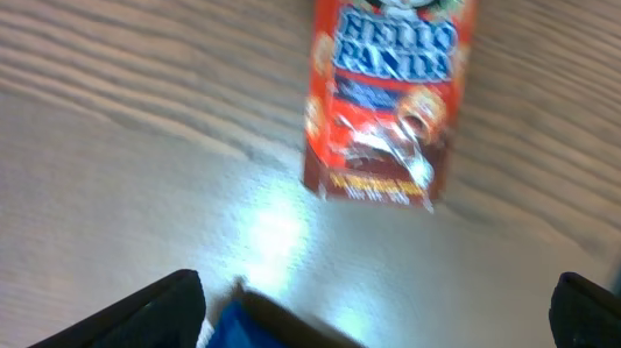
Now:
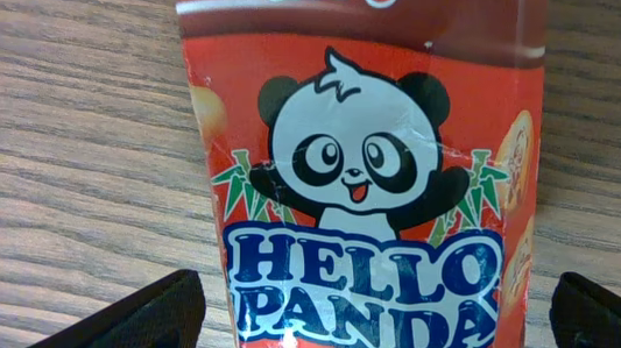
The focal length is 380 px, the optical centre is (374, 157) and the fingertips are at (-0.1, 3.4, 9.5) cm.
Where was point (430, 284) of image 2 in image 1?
[429, 43]
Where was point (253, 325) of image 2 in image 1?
[343, 63]
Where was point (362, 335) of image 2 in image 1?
[394, 71]
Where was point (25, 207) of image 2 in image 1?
[170, 24]
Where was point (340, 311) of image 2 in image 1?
[385, 59]
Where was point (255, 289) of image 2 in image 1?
[349, 43]
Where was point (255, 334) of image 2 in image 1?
[343, 68]
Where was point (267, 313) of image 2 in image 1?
[351, 58]
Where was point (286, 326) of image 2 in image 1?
[357, 68]
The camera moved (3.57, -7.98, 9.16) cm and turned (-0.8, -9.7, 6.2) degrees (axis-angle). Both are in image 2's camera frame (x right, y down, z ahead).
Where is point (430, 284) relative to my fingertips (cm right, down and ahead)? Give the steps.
Match in image 1: (429, 43)
Lens distortion: small
With the camera's turn undone = (429, 43) rotated by (0.8, 9.7, -6.2) degrees = (484, 24)
Parallax in y = 24 - 284 = -260 px
Pixels from centre = 24 - 157 = -133 px
Depth = (focal length * move down - pixels from centre * move ahead) / parallax = (380 * (-7.98) - (-133) * 9.16) / (-260) = (-3032.4 - (-1218.28)) / (-260) = -1814.12 / (-260) = 7.0 cm
Right of the camera = (x - centre x) * depth / focal length = (430 - 374) * 7.0 / 380 = 1.0 cm
Down from the camera = (y - centre y) * depth / focal length = (284 - 157) * 7.0 / 380 = 2.3 cm
Offset = (right, down, depth) - fingertips = (1.0, 2.3, 7.0) - (-0.1, 3.4, 9.5) = (1.1, -1.1, -2.5) cm
If I closed now, would that point be between the fingertips? no
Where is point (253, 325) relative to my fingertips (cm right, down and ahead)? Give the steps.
Match in image 1: (343, 63)
Lens distortion: small
With the camera's turn undone = (343, 63) rotated by (0.8, 9.7, -6.2) degrees = (397, 58)
Parallax in y = 58 - 325 = -267 px
Pixels from centre = 58 - 157 = -99 px
Depth = (focal length * move down - pixels from centre * move ahead) / parallax = (380 * (-7.98) - (-99) * 9.16) / (-267) = (-3032.4 - (-906.84)) / (-267) = -2125.56 / (-267) = 8.0 cm
Right of the camera = (x - centre x) * depth / focal length = (253 - 374) * 8.0 / 380 = -2.5 cm
Down from the camera = (y - centre y) * depth / focal length = (325 - 157) * 8.0 / 380 = 3.5 cm
Offset = (right, down, depth) - fingertips = (-2.5, 3.5, 8.0) - (-0.1, 3.4, 9.5) = (-2.4, 0.1, -1.5) cm
If I closed now, would that point be between the fingertips? maybe
